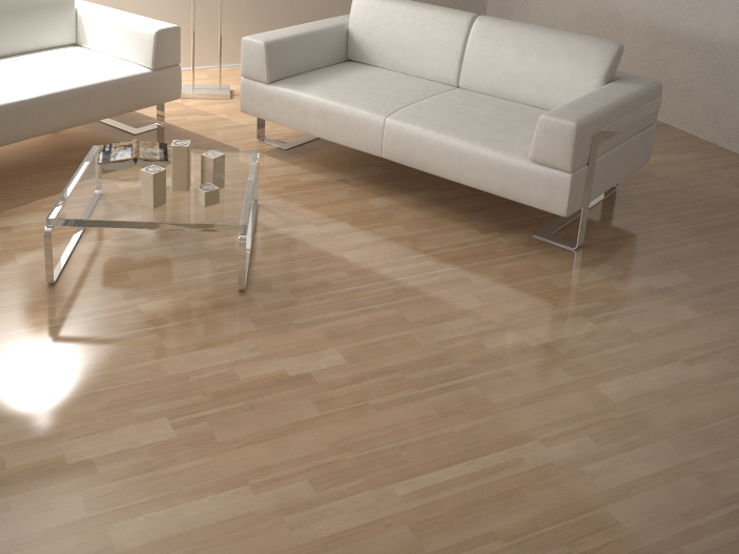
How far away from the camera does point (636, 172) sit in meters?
4.64

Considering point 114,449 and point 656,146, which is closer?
point 114,449

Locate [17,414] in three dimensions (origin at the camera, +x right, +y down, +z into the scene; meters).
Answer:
(-0.98, 0.38, 2.64)

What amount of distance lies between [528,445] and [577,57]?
2.01 metres

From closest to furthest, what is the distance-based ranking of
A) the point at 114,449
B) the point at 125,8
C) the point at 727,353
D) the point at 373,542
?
the point at 373,542, the point at 114,449, the point at 727,353, the point at 125,8

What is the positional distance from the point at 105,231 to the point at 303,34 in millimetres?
1482

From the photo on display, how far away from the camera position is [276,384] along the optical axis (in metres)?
2.86

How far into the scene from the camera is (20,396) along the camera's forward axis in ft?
8.88

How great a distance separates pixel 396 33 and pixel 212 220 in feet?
5.84

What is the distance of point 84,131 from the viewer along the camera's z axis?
4647mm

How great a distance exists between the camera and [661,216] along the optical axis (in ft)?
13.7

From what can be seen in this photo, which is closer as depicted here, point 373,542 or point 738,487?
point 373,542

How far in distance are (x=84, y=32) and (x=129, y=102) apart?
0.61 meters

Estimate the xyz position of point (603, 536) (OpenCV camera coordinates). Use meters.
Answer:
(0.57, 0.62, 2.41)

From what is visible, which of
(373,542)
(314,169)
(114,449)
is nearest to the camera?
(373,542)

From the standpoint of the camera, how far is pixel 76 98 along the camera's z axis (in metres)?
4.09

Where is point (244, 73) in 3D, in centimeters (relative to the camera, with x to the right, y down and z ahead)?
(-61, -99, 439)

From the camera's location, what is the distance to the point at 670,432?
2.80m

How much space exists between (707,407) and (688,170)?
2.10 metres

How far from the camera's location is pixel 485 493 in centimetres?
251

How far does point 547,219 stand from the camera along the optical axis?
4064mm

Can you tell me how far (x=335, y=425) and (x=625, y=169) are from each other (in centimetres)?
198

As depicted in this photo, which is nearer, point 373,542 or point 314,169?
point 373,542
